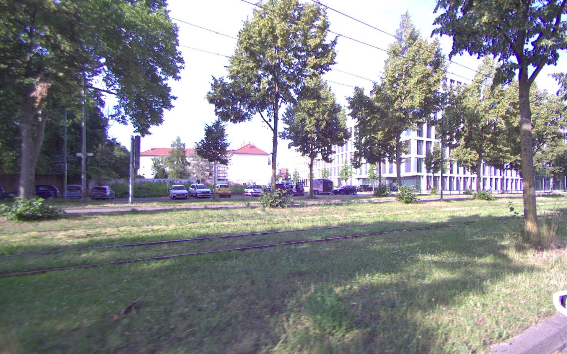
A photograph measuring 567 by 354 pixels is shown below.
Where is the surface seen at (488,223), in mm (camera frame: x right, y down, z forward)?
(6705, 1404, 9605)

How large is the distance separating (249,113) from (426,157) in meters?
32.6

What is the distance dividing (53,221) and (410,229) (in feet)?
36.9

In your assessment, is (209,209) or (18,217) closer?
(18,217)

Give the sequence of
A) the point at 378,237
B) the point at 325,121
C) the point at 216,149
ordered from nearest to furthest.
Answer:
the point at 378,237 → the point at 216,149 → the point at 325,121

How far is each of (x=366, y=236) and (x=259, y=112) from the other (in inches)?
360

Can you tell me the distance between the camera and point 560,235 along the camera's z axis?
707 cm

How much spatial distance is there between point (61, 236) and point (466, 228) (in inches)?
427

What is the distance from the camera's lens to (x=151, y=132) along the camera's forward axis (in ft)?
98.3

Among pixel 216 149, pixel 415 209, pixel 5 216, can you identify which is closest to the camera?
pixel 5 216

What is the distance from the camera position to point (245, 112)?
14137 millimetres

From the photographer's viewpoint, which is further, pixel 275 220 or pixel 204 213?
pixel 204 213

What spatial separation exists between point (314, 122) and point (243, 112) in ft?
53.4

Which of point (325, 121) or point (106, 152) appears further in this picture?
point (106, 152)

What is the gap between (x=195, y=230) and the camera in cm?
776

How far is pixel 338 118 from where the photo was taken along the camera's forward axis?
2794cm

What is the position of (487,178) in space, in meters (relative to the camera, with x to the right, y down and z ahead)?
(50.22, -0.18, 72.29)

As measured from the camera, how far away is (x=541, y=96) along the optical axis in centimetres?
1273

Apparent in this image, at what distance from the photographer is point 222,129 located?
78.2ft

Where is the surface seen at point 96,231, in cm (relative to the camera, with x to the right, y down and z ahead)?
(-507, 134, 779)

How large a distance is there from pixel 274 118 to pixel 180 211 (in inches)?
256

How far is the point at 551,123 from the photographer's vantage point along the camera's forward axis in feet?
95.6

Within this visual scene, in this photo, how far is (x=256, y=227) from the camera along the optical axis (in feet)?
28.2
